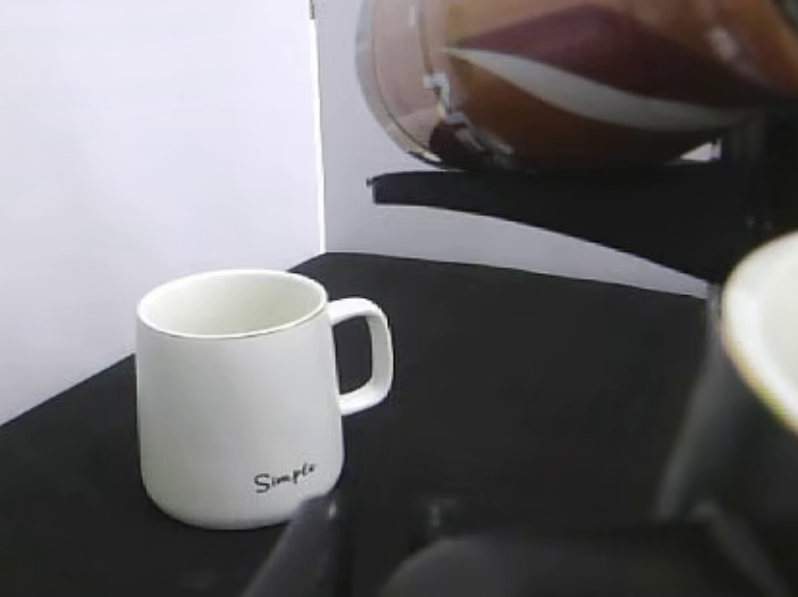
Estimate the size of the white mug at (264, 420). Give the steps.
Real span ≈ 12.0 cm
Edges: (264, 270), (264, 524)
Apparent span = 524 − 270 = 254 px
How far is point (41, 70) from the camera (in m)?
0.500
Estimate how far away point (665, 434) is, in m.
0.472
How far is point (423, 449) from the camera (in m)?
0.461
